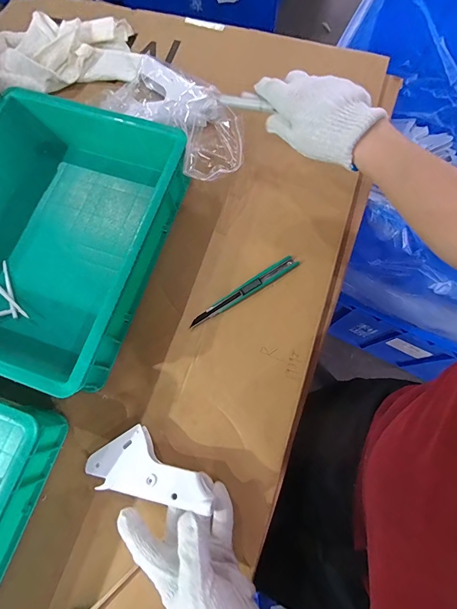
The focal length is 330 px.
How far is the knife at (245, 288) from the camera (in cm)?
43.2
